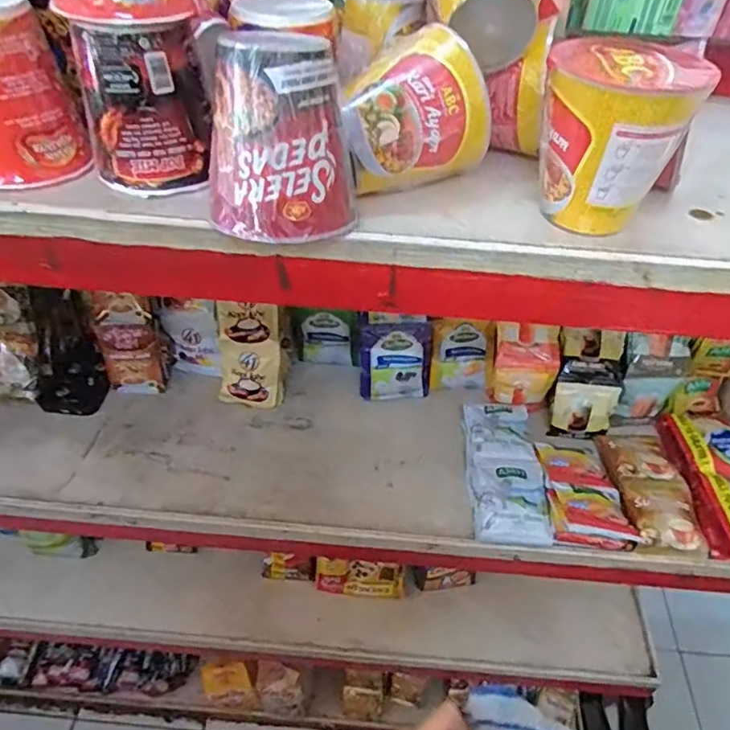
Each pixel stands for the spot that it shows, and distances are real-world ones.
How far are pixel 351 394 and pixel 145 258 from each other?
44.3 cm

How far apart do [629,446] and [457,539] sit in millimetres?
284

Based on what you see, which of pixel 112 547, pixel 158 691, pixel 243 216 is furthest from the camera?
pixel 158 691

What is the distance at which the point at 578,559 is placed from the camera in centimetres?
65.4

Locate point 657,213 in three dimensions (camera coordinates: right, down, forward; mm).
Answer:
(236, -121, 454)

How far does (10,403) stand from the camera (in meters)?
0.840

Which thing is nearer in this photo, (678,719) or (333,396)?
(333,396)

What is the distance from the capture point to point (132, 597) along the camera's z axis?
106.4 cm

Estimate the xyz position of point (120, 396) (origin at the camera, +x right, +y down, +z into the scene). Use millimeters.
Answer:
(-364, 51, 852)

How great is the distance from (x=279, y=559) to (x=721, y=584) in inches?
27.85

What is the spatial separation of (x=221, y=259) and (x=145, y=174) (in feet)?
0.289

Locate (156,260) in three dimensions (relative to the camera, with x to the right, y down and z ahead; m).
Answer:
(-0.157, -0.078, 0.440)

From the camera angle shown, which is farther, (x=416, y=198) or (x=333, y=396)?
(x=333, y=396)

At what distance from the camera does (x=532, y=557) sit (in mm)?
654

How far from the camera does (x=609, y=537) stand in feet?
2.069

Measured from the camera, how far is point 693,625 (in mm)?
1474

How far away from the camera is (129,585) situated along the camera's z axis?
107.2 cm

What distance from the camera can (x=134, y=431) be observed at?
0.802m

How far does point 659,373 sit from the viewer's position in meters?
0.743

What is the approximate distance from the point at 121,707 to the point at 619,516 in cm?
130.4

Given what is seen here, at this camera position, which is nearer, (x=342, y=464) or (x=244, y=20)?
(x=244, y=20)

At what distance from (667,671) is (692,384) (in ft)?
3.446

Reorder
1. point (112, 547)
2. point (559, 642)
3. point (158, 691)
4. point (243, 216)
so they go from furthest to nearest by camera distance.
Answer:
point (158, 691) → point (112, 547) → point (559, 642) → point (243, 216)
